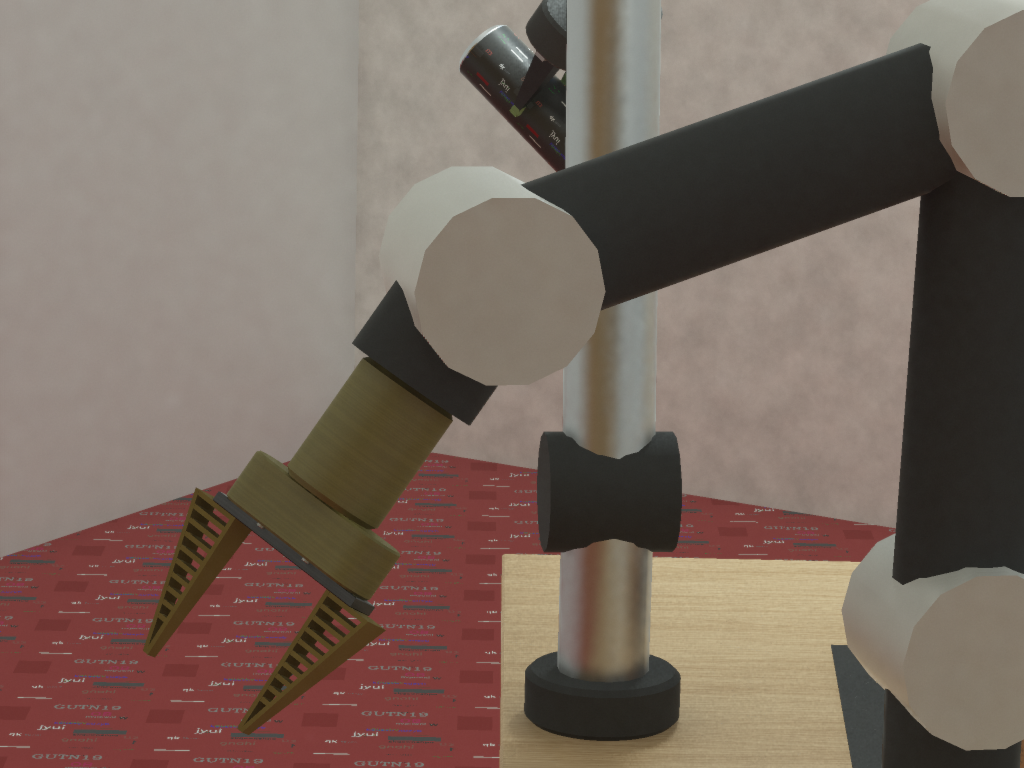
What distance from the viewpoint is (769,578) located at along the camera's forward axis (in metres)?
2.575

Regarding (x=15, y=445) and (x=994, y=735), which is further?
(x=15, y=445)

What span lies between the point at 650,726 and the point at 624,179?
24.24 inches

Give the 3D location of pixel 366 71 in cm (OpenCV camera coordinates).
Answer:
(-24.5, -52.7, 551.9)

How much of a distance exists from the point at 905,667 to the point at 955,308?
0.189m

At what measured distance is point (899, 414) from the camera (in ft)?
16.792

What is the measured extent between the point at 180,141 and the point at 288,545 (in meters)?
3.505

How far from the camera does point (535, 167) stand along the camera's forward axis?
538.1 cm

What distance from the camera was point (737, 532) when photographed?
5.108m

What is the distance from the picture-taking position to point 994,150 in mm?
1658

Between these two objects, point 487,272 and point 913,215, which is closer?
point 487,272

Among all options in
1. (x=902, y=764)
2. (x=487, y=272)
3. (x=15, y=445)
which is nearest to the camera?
(x=487, y=272)

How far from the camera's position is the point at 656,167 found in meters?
1.661

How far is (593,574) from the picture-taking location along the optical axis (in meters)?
2.168

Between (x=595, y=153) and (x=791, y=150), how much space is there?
0.489 metres

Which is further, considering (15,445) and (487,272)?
(15,445)

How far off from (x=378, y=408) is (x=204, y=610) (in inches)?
118.08

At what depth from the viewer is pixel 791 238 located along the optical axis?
1688 millimetres

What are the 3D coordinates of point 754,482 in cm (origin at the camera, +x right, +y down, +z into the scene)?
(39.0, 15.9, 527.2)

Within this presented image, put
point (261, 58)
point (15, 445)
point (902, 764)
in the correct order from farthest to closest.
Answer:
1. point (261, 58)
2. point (15, 445)
3. point (902, 764)

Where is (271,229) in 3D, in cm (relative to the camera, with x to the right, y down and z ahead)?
(-39.4, -25.3, 536.6)

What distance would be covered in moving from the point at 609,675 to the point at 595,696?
2.4 cm

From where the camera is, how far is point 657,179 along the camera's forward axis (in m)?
1.658
